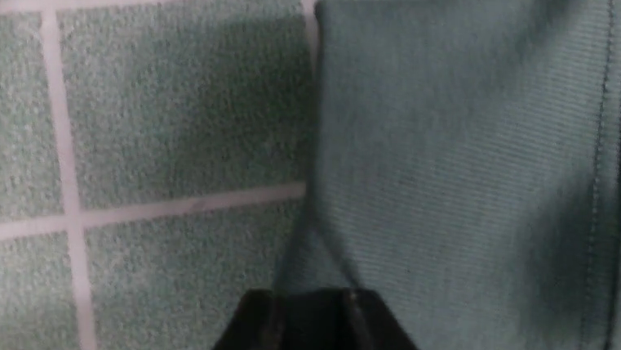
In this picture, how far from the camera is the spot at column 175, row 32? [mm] 131
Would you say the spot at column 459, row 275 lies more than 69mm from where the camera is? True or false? true
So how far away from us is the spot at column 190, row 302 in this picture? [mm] 127
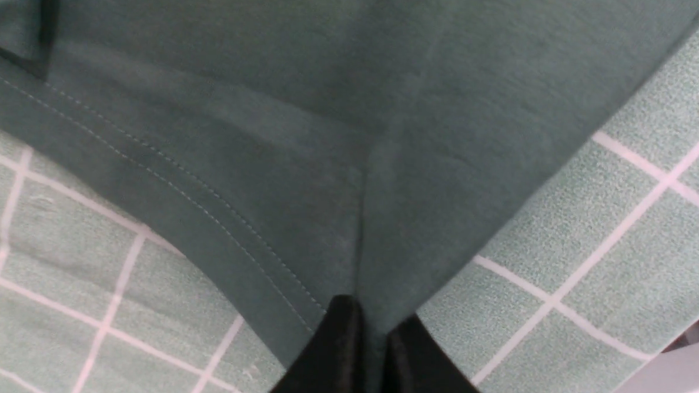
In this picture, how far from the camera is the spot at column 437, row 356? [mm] 87
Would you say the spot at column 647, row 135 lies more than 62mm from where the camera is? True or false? true
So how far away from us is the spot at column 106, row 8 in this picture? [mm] 132
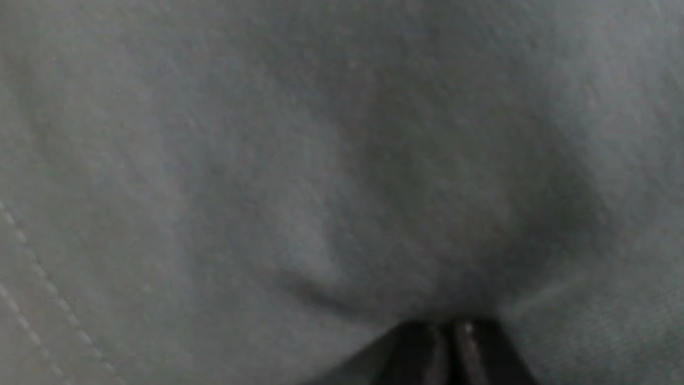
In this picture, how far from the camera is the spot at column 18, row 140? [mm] 117
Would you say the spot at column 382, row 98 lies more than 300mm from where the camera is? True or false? false
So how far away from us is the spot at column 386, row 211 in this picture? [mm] 111
